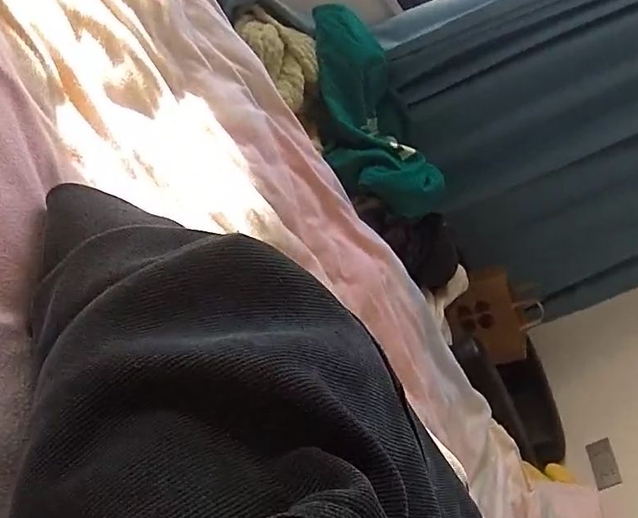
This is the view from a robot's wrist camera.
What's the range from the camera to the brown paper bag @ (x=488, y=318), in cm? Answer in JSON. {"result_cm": 194.2}
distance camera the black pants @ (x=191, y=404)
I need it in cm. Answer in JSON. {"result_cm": 13.8}
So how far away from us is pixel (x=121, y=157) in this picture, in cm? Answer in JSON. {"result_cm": 29.7}
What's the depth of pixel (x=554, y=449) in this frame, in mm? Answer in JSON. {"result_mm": 1836}
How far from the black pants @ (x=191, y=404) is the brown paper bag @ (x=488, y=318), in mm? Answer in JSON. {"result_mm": 1902}
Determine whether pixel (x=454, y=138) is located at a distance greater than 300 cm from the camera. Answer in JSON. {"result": false}
